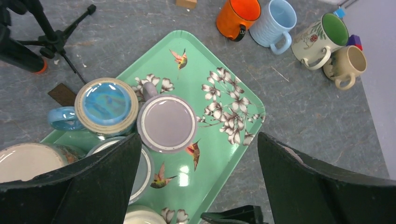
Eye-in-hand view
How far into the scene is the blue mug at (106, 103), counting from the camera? 27.9cm
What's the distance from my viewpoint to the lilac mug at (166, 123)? 33.7cm
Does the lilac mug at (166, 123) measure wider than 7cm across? Yes
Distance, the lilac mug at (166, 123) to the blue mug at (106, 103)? 9.9cm
